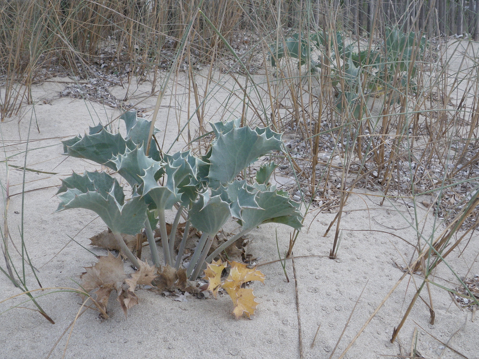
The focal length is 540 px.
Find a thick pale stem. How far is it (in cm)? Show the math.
Pixel: (164, 237)
Opposite edges: (160, 209), (168, 265)
Size in pixels = √((168 − 160)² + (265 − 209)²) = 57 px
Real size ≈ 7.8 cm
Depth = focal length × real size / size in pixels = 540 × 7.8 / 57 = 73.9 cm
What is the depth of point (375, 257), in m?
0.878
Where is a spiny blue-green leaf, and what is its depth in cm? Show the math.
Pixel: (108, 209)
Opposite edges: (58, 195), (144, 220)
Size in pixels = √((144 − 58)² + (220 − 195)²) = 90 px
Real size ≈ 10.9 cm
Depth = focal length × real size / size in pixels = 540 × 10.9 / 90 = 65.4 cm
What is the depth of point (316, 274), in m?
0.825
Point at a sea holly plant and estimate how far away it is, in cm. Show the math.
Pixel: (177, 187)
Opposite edges: (63, 180), (298, 205)
Size in pixels = √((298 − 63)² + (205 − 180)²) = 236 px
Real size ≈ 31.3 cm
Depth = focal length × real size / size in pixels = 540 × 31.3 / 236 = 71.6 cm
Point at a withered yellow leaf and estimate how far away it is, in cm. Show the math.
Pixel: (240, 292)
Opposite edges: (240, 263), (243, 313)
Size in pixels = √((243 − 240)² + (313 − 263)²) = 50 px
Real size ≈ 6.7 cm
Depth = focal length × real size / size in pixels = 540 × 6.7 / 50 = 72.4 cm
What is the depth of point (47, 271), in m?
0.777
